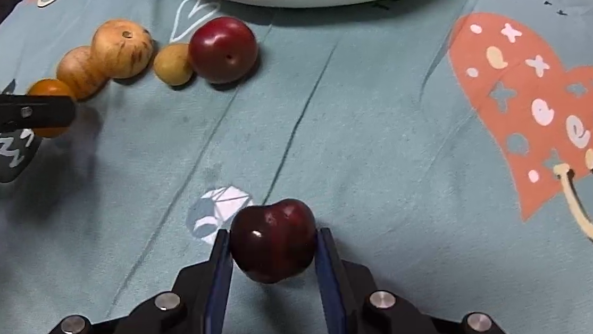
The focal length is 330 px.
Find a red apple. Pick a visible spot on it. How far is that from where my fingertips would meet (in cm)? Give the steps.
Where the fingertips would meet: pixel (278, 247), depth ≈ 12.9 cm
Red apple: pixel (222, 47), depth ≈ 17.0 cm
Forward = object depth − fingertip depth = 17.0 − 12.9 = 4.1 cm
Right of the fingertips ≈ -3.0 cm
Down from the fingertips ≈ -9.6 cm
Total distance = √(forward² + right² + down²) = √(4.1² + (-3.0)² + (-9.6)²) = 10.9 cm
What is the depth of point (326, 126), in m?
0.166
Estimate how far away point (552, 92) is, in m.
0.145
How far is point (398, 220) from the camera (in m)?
0.139
